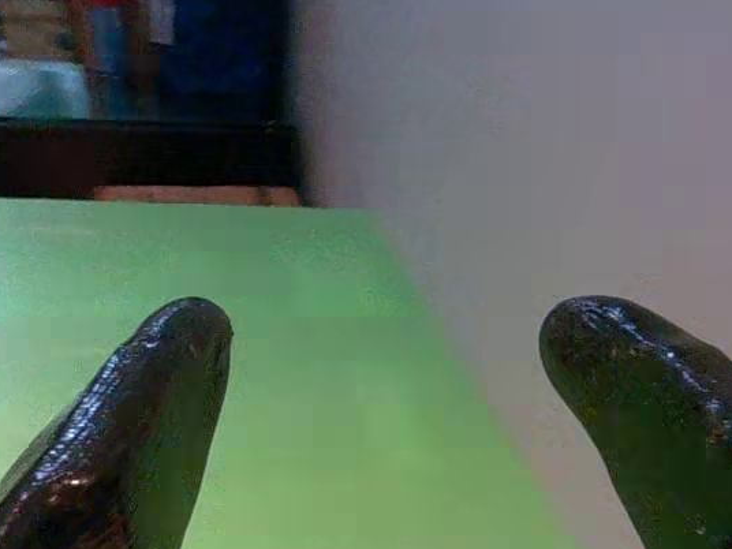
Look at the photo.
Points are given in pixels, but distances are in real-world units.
1. Between the point at (74,284) and the point at (436,380), how far is it?
27.2 centimetres.
2. depth check: the point at (74,284) vs the point at (428,395), which is farther
The point at (74,284).
3. Tell me how far it is between the point at (226,122) and the point at (104,64).
37.2 centimetres.
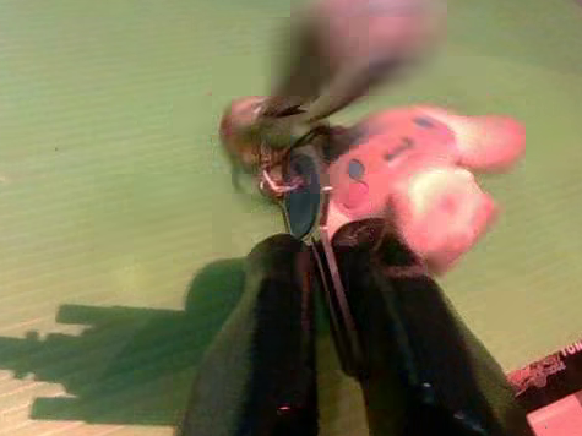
4. Between the pink charm at (412,170) and the point at (4,385), how far is it?
9.5 centimetres.
5. Tell me how far it is between the point at (65,207) and the point at (262,217).
4.4 centimetres.
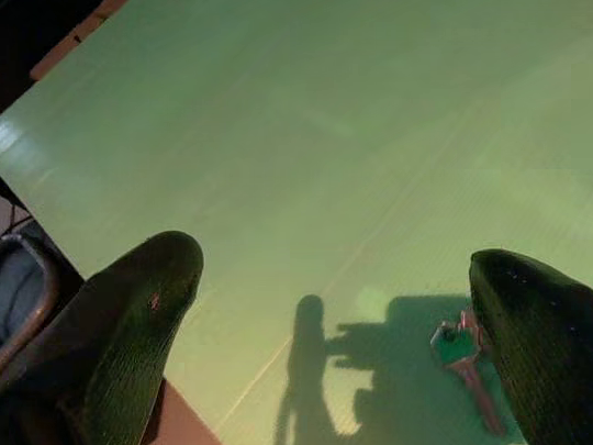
6. Between the point at (429,249) and the key at (466,365), how far is it?
6.0 centimetres.
7. Tell me how far it is between the point at (125,431) and the green table at (301,102).
27.7 centimetres.
